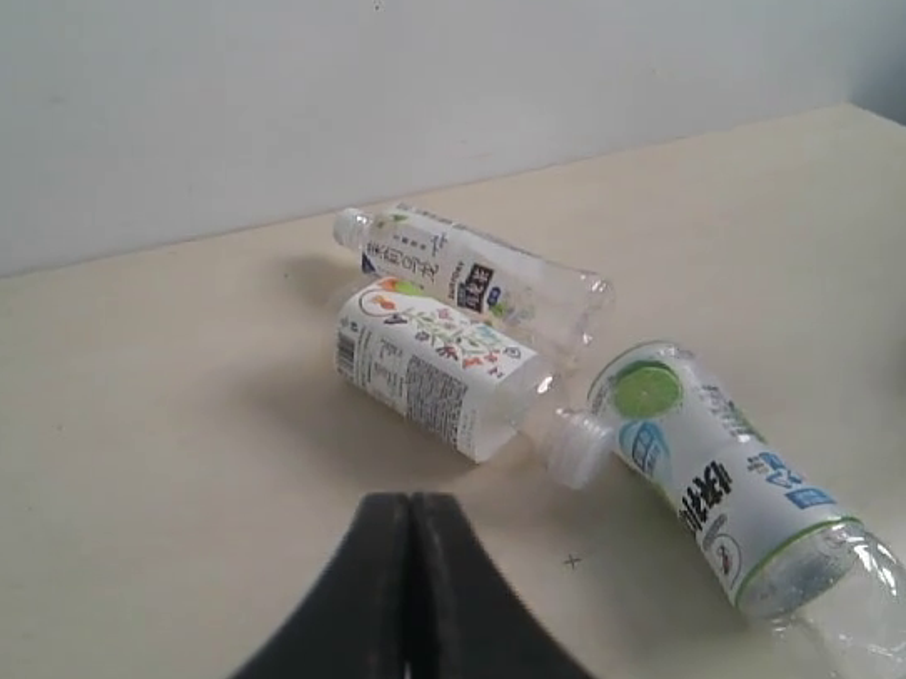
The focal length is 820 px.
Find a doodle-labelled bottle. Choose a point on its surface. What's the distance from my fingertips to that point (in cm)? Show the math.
Where the fingertips would meet: at (419, 553), depth ≈ 12.0 cm
Doodle-labelled bottle: at (436, 369), depth ≈ 45.0 cm
Forward = object depth − fingertip depth = 45.0 − 12.0 = 33.0 cm
Right of the fingertips ≈ 1.4 cm
Down from the fingertips ≈ -1.3 cm
Total distance = √(forward² + right² + down²) = √(33.0² + 1.4² + (-1.3)²) = 33.1 cm
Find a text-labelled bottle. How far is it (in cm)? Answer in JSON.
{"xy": [471, 277], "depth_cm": 53.5}
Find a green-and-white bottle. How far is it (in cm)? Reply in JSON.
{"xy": [736, 504], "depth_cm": 38.1}
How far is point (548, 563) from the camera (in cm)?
41.8
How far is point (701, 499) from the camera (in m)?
0.397
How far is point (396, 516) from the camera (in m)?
0.106
